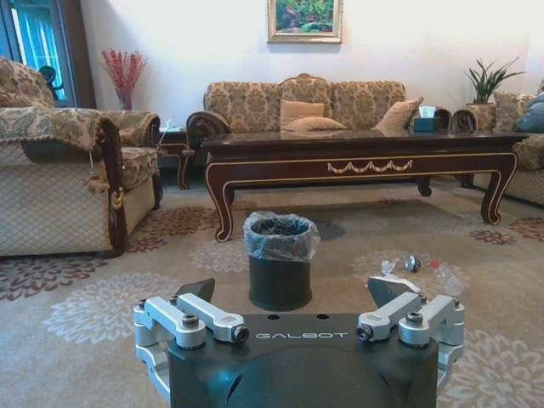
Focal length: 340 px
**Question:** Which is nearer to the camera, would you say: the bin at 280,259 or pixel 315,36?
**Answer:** the bin at 280,259

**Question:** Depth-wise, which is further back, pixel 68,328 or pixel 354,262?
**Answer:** pixel 354,262

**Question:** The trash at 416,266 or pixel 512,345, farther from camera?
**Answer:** the trash at 416,266

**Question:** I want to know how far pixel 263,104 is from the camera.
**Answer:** about 3.3 m

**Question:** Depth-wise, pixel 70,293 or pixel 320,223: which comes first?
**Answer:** pixel 70,293

